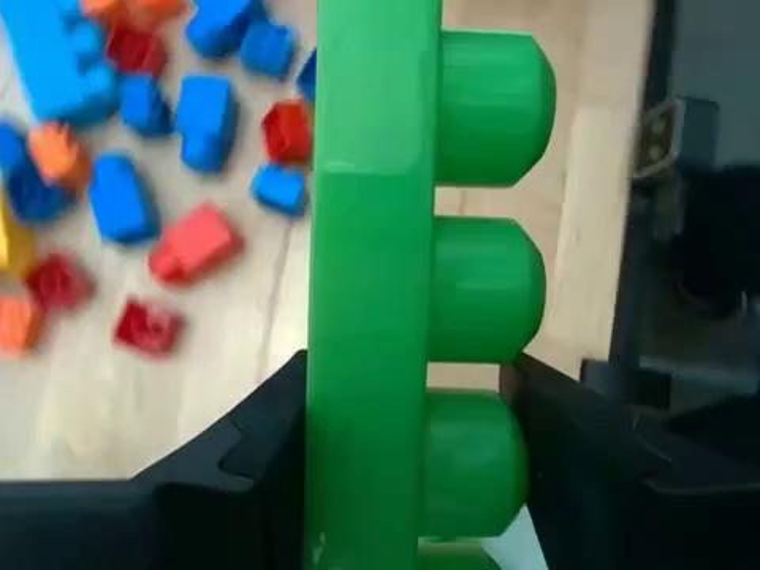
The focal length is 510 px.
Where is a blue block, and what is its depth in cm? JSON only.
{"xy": [57, 40], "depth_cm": 33.9}
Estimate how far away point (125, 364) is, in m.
0.341
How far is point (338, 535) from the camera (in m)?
0.077
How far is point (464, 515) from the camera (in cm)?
8.2
